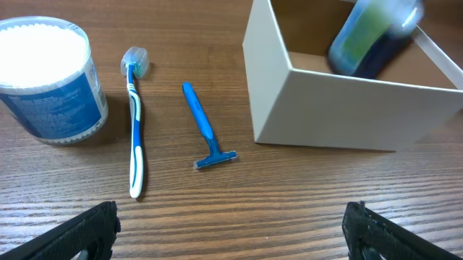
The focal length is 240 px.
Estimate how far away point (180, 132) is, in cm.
25.1
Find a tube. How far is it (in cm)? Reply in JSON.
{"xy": [369, 40], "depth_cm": 28.7}
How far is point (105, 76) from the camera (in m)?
0.280
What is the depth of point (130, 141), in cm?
23.3
